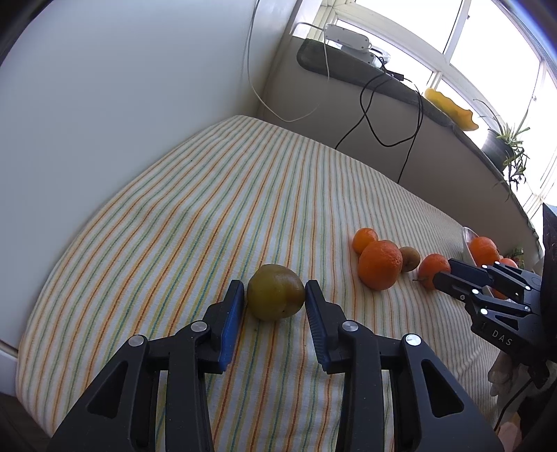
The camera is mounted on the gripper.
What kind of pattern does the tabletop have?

Thin multicoloured stripes

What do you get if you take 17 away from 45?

28

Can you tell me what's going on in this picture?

A dark gripper reaches over a striped table toward a round brownish fruit, with more fruit, another robotic arm and windows farther back.

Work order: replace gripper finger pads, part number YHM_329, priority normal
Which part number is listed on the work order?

YHM_329

The greenish-brown fruit at (276, 291) to the worktop at (209, 209), how far? Use meters. Use a full sentence.

In the real scene, the greenish-brown fruit at (276, 291) and the worktop at (209, 209) are separated by 0.091 meters, point to point.

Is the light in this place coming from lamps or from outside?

It looks like daylight coming in through the large windows at the upper right.

